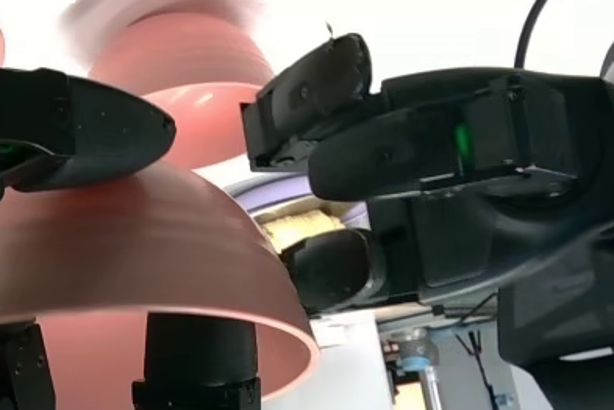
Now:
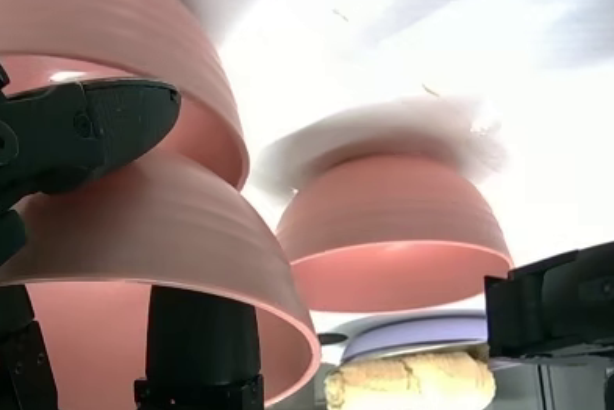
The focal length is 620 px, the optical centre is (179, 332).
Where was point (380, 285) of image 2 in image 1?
[198, 143]
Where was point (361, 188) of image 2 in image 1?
[148, 47]
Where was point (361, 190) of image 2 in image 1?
[148, 49]
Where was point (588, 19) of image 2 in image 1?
out of view
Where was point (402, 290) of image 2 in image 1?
[217, 144]
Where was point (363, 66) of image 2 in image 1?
out of view
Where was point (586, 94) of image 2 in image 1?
out of view
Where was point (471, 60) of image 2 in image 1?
out of view
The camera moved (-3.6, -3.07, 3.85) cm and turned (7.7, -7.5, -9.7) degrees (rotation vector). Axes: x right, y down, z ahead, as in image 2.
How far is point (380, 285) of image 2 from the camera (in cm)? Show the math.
In image 1: (198, 143)
Lens distortion: small
Corrected for the turn = (198, 143) rotated by (-7.7, 7.5, 9.7) degrees = (302, 241)
Disparity in x = 302 - 380 = -78 px
Pixels from centre = 302 - 179 = 123 px
Depth = (focal length * move right - pixels from centre * move ahead) / disparity = (620 * (-3.6) - 123 * 3.85) / (-78) = (-2232 - 473.55) / (-78) = -2705.55 / (-78) = 34.7 cm
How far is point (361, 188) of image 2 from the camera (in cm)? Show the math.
In image 1: (148, 47)
Lens distortion: small
Corrected for the turn = (148, 47) rotated by (-7.7, 7.5, 9.7) degrees = (268, 146)
Disparity in x = 268 - 361 = -93 px
Pixels from centre = 268 - 179 = 89 px
Depth = (focal length * move right - pixels from centre * move ahead) / disparity = (620 * (-3.6) - 89 * 3.85) / (-93) = (-2232 - 342.65) / (-93) = -2574.65 / (-93) = 27.7 cm
